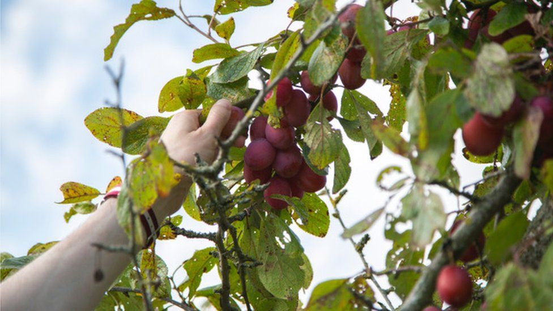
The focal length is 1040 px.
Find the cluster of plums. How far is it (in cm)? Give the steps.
Location: (283, 148)
Opposite edges: (273, 208), (290, 81)
Apparent span = √((290 − 273)² + (208 − 81)²) = 128 px
Real span ≈ 14.0 cm
Depth = focal length × real span ÷ apparent span = 1040 × 14.0 ÷ 128 = 113.8 cm
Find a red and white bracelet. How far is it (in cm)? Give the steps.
Location: (144, 217)
Opposite edges: (110, 190), (157, 234)
Apparent span = √((157 − 110)² + (234 − 190)²) = 64 px
Real span ≈ 6.8 cm
Depth = focal length × real span ÷ apparent span = 1040 × 6.8 ÷ 64 = 110.5 cm
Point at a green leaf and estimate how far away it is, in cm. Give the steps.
Location: (439, 135)
Opposite edges: (429, 179), (450, 90)
Apparent span = √((450 − 429)² + (179 − 90)²) = 91 px
Real span ≈ 6.7 cm
Depth = focal length × real span ÷ apparent span = 1040 × 6.7 ÷ 91 = 76.6 cm
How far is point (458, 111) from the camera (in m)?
0.763
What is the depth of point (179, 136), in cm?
111.3
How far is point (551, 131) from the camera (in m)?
0.767
